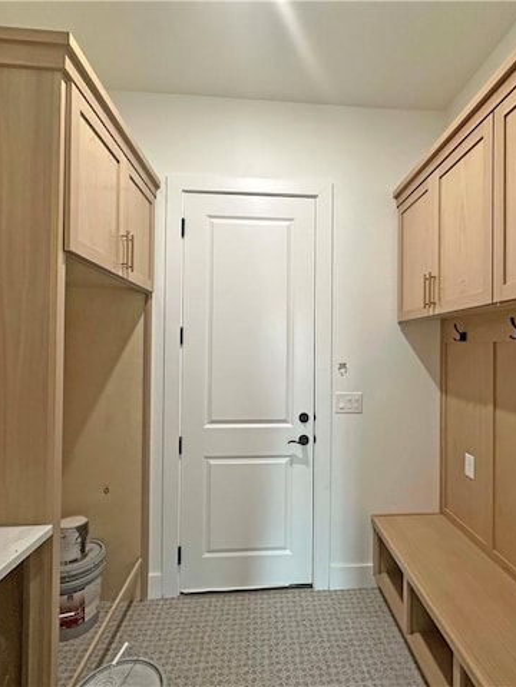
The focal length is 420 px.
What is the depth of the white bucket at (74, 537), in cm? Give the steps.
Endpoints: (73, 515), (73, 562)
Actual size ~ 23.1 cm
Size in pixels = 562 - 515 = 47 px
Depth = focal length * actual size / size in pixels = 420 * 23.1 / 47 = 206.4 cm
